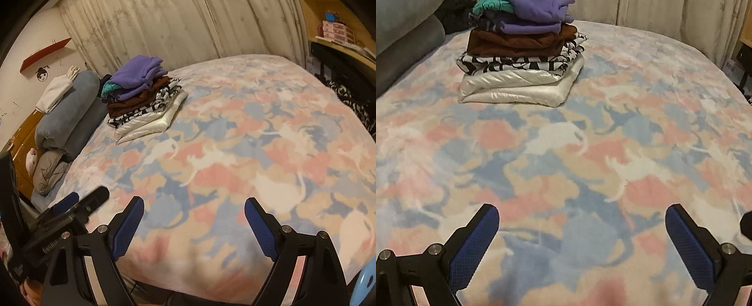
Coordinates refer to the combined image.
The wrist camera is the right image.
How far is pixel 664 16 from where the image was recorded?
103.3 cm

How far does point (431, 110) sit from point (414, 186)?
10.15 inches

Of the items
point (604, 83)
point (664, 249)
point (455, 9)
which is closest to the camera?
point (664, 249)

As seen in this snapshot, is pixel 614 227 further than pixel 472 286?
Yes

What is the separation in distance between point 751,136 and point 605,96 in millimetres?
480

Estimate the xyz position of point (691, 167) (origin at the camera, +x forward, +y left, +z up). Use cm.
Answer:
(36.8, -26.1, -3.2)

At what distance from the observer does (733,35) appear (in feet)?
2.773

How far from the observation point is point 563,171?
0.365 meters

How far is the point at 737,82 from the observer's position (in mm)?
998

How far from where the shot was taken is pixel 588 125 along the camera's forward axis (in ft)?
1.485

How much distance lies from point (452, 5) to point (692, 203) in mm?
1506

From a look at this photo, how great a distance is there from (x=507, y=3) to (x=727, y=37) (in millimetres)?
1330

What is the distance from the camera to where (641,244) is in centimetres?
27.5

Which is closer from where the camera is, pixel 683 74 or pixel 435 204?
pixel 435 204

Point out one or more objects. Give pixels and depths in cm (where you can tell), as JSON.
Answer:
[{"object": "rolled grey-blue duvet", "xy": [382, 29]}, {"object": "purple sweatshirt", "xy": [534, 3], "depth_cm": 37.2}]

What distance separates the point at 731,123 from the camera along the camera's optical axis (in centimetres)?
47.9

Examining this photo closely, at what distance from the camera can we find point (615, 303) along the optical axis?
21.1 centimetres

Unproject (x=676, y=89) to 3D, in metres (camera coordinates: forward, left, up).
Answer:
(0.585, -0.365, 0.208)
